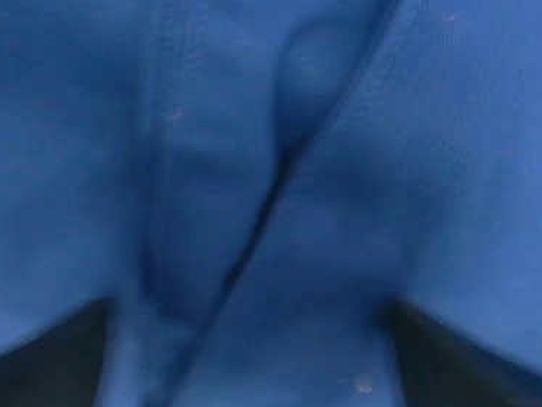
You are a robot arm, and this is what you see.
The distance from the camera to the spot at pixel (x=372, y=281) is 5.9 inches.
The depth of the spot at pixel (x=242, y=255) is 5.7 inches.
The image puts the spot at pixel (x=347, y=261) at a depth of 5.7 inches.
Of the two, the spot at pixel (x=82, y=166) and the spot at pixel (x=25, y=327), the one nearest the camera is the spot at pixel (x=82, y=166).
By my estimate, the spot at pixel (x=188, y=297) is 5.9 inches from the camera.
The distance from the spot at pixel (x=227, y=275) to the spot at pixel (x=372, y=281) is 1.5 inches.
